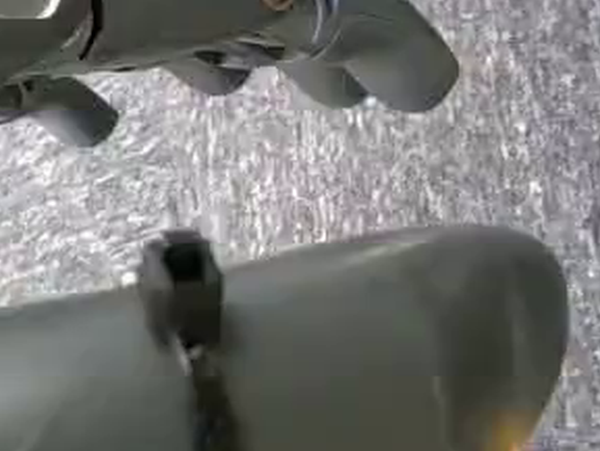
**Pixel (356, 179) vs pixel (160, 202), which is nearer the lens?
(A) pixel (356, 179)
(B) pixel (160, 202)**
A

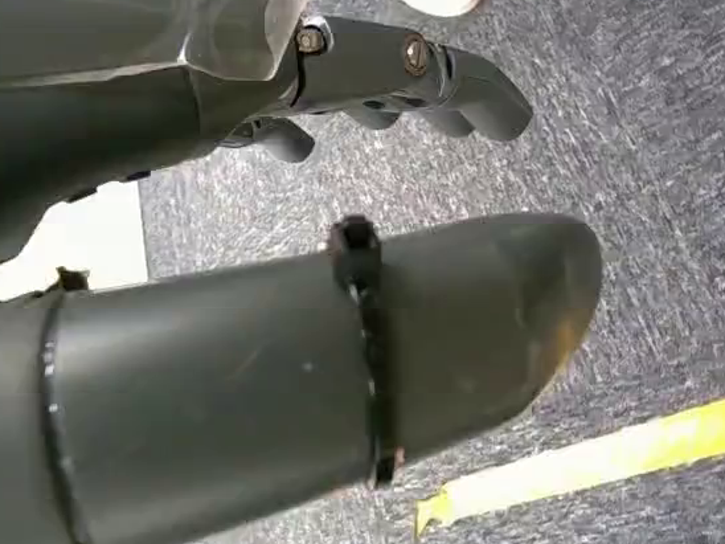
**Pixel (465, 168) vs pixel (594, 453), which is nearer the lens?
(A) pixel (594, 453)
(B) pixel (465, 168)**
A

